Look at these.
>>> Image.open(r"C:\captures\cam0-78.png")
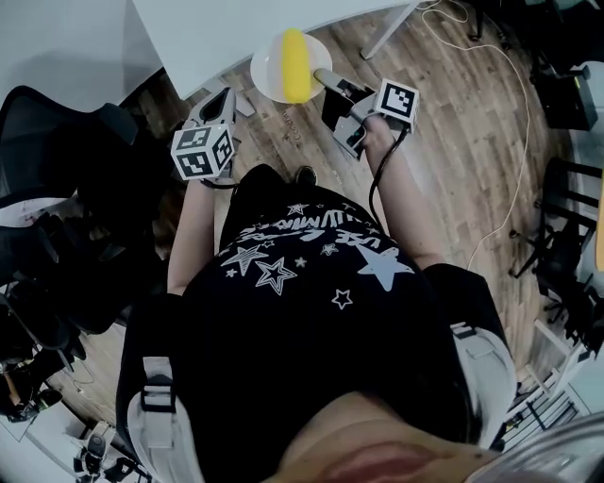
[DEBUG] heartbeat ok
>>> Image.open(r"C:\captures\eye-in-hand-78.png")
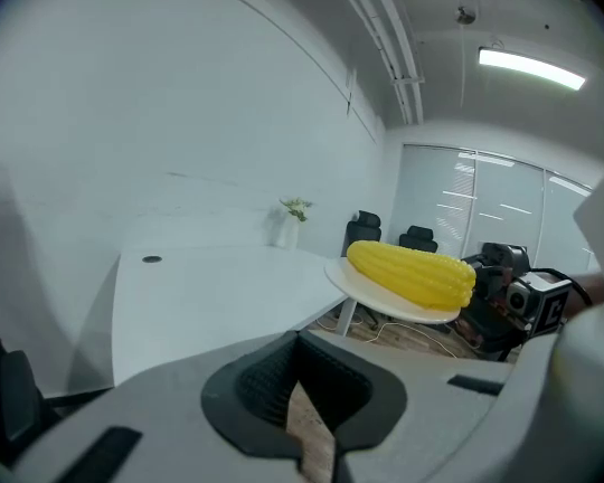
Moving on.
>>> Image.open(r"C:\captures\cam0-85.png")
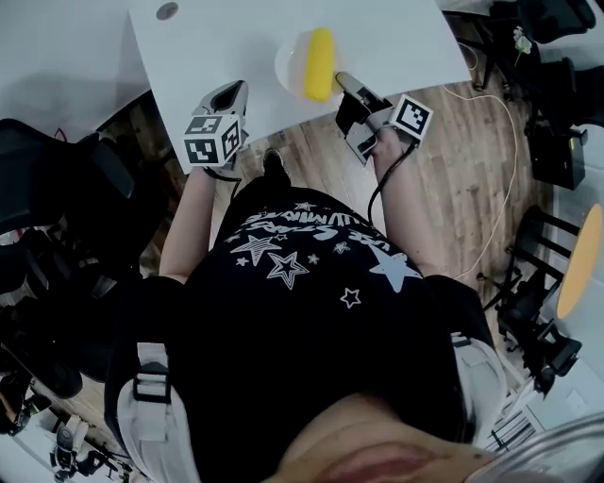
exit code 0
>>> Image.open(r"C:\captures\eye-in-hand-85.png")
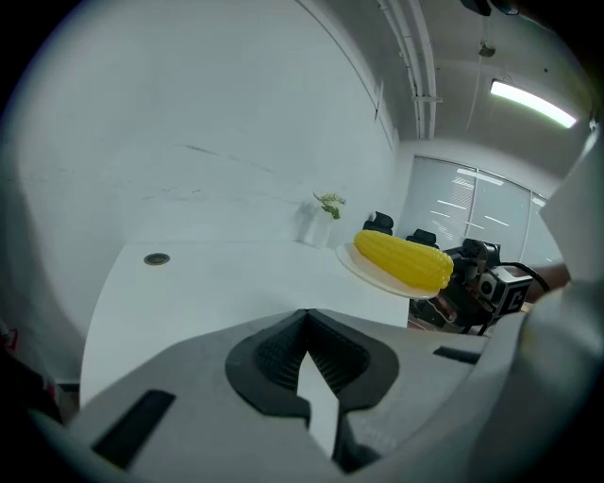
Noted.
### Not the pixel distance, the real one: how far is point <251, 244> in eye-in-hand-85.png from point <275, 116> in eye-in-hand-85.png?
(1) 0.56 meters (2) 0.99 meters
1

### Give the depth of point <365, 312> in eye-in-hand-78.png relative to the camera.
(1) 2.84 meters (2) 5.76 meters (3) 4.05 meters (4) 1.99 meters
4

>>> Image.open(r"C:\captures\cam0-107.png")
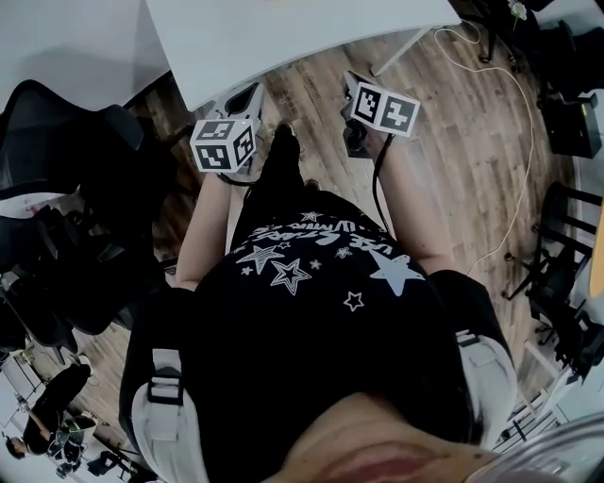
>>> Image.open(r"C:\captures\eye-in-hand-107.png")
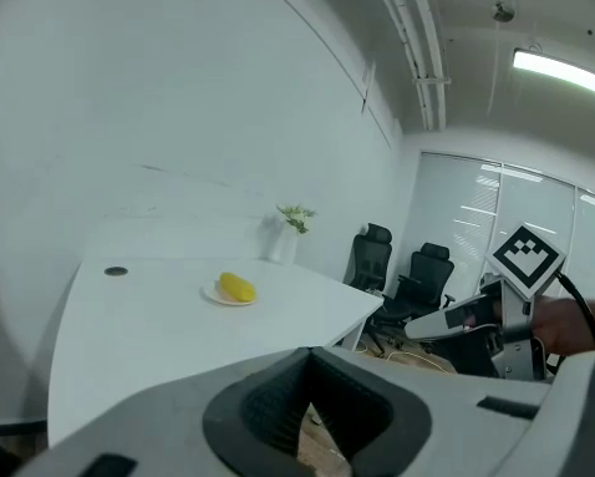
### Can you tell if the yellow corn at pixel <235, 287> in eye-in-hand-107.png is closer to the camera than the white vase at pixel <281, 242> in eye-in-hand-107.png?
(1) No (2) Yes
2

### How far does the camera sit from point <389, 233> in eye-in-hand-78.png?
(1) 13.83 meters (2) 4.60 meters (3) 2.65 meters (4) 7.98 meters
3

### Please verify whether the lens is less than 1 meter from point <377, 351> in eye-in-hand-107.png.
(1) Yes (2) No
2

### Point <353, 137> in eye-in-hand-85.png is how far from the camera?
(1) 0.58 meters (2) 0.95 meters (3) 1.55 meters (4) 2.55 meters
2

